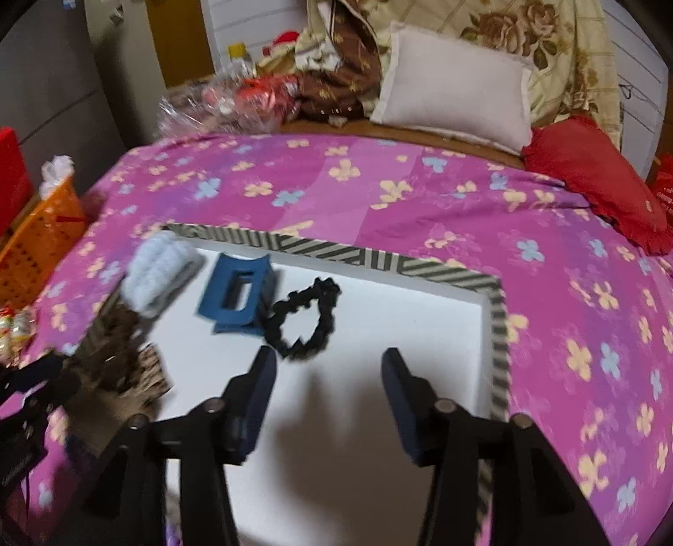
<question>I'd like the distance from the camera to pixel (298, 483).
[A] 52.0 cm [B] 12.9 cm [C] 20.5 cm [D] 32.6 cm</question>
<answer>B</answer>
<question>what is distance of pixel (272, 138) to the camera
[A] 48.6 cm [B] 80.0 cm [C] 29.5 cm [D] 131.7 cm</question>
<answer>A</answer>
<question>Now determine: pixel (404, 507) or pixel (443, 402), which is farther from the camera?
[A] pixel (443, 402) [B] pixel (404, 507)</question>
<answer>B</answer>
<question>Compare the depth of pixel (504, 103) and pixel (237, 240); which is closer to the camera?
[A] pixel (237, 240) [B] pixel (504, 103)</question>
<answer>A</answer>
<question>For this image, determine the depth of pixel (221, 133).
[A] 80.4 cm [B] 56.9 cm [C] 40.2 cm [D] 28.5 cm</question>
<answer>B</answer>
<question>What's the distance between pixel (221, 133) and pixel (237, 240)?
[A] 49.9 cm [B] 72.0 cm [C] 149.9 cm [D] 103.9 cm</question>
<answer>A</answer>
